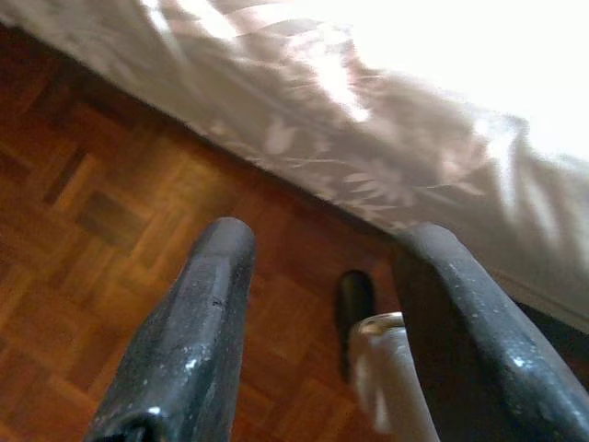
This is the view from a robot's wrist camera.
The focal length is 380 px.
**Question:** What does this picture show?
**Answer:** Two dark gripper fingers point down toward a wooden parquet floor beside a pale, shiny fabric with a floral pattern, with a blurry black and whitish object partly hidden by the right finger.

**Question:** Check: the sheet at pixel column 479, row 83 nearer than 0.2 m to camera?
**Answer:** No

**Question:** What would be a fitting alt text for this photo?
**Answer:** A robot gripper's view of a parquet floor next to draped floral fabric.

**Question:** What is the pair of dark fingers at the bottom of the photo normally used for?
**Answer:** They are used to grasp and hold objects.

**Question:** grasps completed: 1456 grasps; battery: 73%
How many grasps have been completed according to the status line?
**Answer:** 1456 grasps

